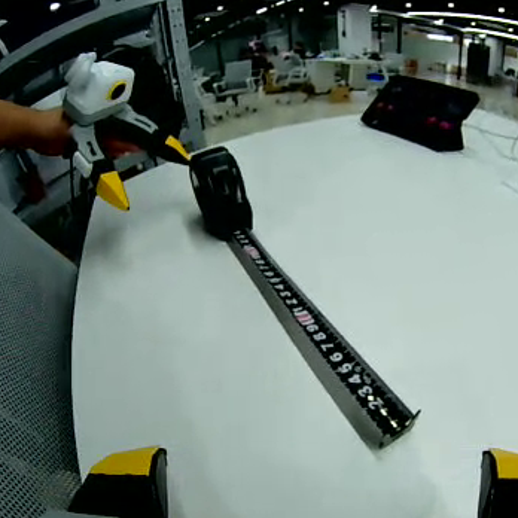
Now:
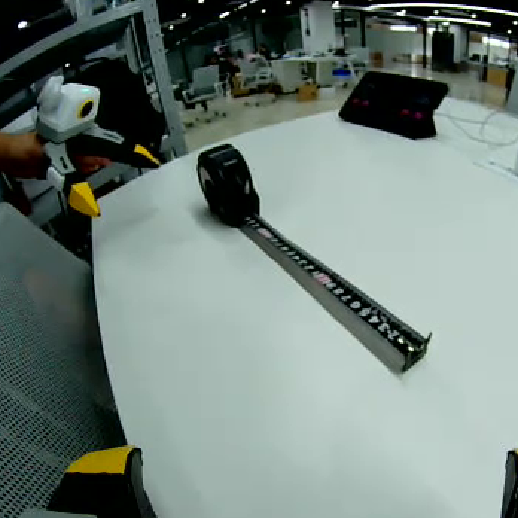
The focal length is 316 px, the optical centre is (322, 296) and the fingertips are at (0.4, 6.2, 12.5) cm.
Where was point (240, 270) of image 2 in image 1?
[216, 294]
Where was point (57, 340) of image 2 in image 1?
[30, 351]
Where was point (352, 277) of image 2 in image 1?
[338, 319]
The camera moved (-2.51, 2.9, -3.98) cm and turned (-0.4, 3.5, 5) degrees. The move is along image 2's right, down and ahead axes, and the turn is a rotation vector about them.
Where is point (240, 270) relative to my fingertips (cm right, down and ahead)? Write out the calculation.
Match in image 1: (216, 294)
Lens distortion: small
Corrected for the turn = (216, 294) rotated by (0.4, -3.5, -5) degrees = (194, 302)
Shift in x = 194 - 240 = -46 px
Pixels from centre = 194 - 322 = -128 px
Depth = (focal length * move right - pixels from centre * move ahead) / shift = (316 * (-2.51) - (-128) * (-3.98)) / (-46) = (-793.16 - 509.44) / (-46) = -1302.6 / (-46) = 28.3 cm
Right of the camera: about -7.5 cm
Down from the camera: about -2.4 cm
Offset = (right, down, depth) - fingertips = (-7.5, -2.4, 28.3) - (0.4, 6.2, 12.5) = (-7.9, -8.6, 15.8) cm
Between the fingers? no
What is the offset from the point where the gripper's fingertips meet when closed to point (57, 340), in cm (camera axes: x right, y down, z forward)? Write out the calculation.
Match in image 1: (30, 351)
Lens distortion: too large to triangulate
Depth by eye: about 21.4 cm
Right of the camera: about -24.5 cm
Down from the camera: about 4.0 cm
Offset = (right, down, depth) - fingertips = (-24.5, 4.0, 21.4) - (0.4, 6.2, 12.5) = (-24.9, -2.2, 8.9) cm
Between the fingers? no
